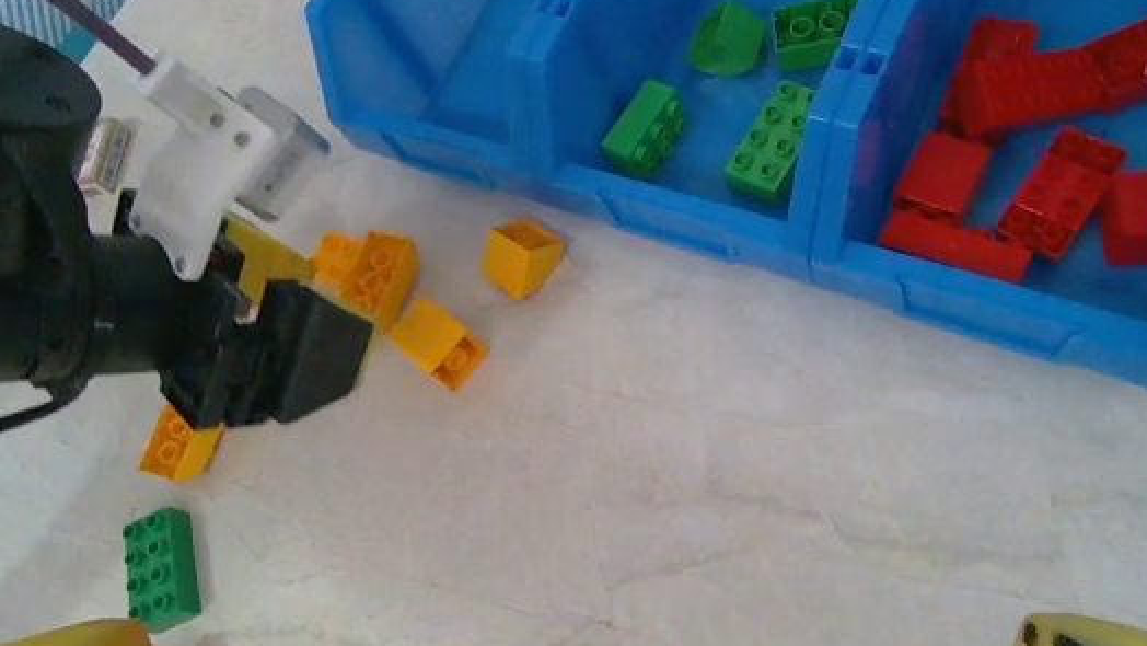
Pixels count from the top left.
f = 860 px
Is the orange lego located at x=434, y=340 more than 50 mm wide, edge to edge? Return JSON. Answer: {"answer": false}
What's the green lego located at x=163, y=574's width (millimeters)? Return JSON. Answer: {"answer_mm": 38}
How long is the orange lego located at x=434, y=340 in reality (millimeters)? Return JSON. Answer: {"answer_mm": 47}
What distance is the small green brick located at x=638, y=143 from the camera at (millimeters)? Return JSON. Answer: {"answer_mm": 472}
